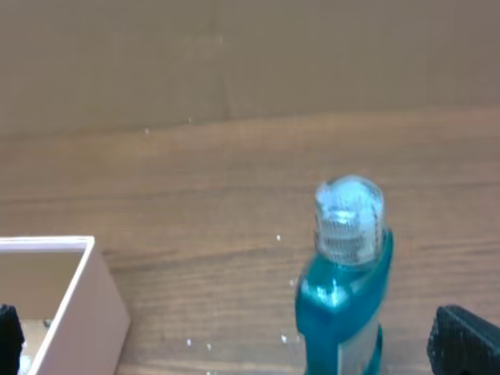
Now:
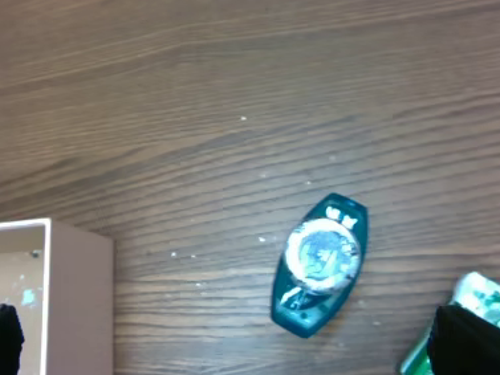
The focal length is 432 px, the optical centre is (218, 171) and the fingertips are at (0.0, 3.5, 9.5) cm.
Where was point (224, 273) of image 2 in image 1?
[239, 366]
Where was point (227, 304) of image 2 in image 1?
out of view
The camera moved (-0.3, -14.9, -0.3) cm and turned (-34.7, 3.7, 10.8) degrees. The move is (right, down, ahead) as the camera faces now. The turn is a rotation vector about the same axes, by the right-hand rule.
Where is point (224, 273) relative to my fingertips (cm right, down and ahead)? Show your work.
In image 1: (239, 366)
Lens distortion: small
Corrected for the turn = (239, 366) rotated by (34.7, -3.7, -10.8) degrees = (219, 89)
Shift in y = 89 - 273 = -184 px
Pixels from centre = 89 - 171 = -82 px
Depth = (focal length · move down - pixels from centre · move ahead) / shift = (432 · (-14.9) - (-82) · (-0.3)) / (-184) = (-6436.8 - 24.6) / (-184) = -6461.4 / (-184) = 35.1 cm
Right of the camera = (x - centre x) · depth / focal length = (224 - 218) · 35.1 / 432 = 0.5 cm
Down from the camera = (y - centre y) · depth / focal length = (273 - 171) · 35.1 / 432 = 8.3 cm
Offset = (right, down, depth) - fingertips = (0.5, 8.3, 35.1) - (0.0, 3.5, 9.5) = (0.5, 4.8, 25.6) cm
Between the fingers? no
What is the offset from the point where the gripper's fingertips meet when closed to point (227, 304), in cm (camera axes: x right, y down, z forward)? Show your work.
In image 1: out of view, so can't triangulate
Depth ≈ 34.7 cm
Right of the camera = (x - centre x) · depth / focal length = (227 - 218) · 34.7 / 432 = 0.7 cm
Down from the camera = (y - centre y) · depth / focal length = (304 - 171) · 34.7 / 432 = 10.7 cm
Offset = (right, down, depth) - fingertips = (0.7, 10.7, 34.7) - (0.0, 3.5, 9.5) = (0.7, 7.2, 25.2) cm
Between the fingers? no
